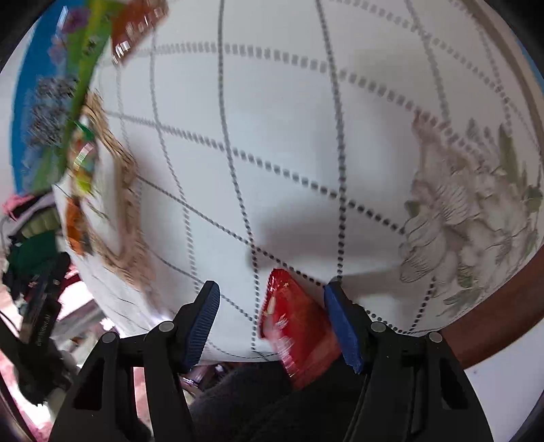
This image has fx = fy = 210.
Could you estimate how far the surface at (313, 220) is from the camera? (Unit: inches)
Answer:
4.8 inches
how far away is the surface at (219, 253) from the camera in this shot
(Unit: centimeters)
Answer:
16.0 centimeters
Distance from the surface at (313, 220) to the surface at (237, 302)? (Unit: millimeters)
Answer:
98 millimeters
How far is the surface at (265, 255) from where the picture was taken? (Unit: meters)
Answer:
0.144 meters
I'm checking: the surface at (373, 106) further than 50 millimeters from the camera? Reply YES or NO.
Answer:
YES
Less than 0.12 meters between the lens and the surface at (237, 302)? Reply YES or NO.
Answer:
NO
